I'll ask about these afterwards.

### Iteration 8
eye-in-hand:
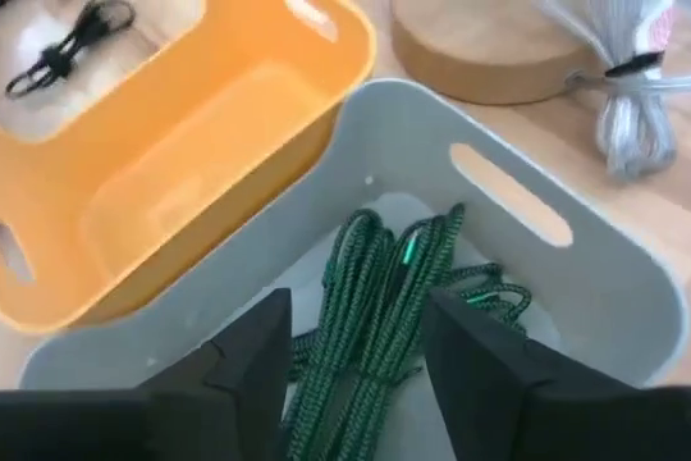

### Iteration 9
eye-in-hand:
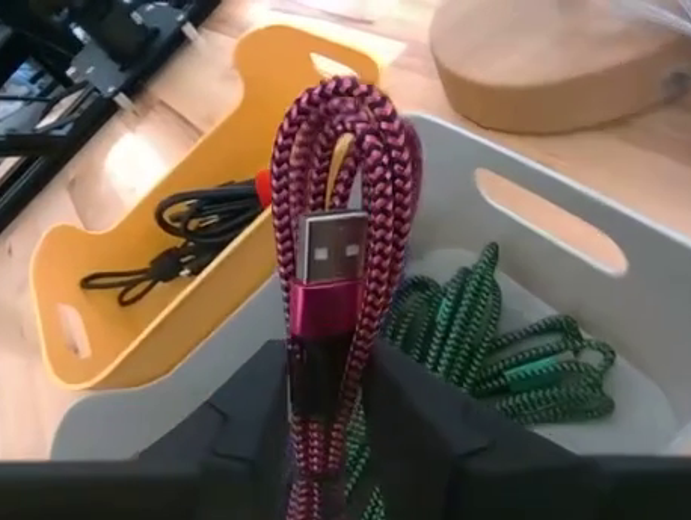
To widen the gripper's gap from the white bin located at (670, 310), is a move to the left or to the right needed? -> Left.
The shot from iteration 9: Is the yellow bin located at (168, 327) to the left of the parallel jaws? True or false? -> True.
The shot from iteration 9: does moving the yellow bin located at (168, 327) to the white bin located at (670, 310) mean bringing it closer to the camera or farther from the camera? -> Closer.
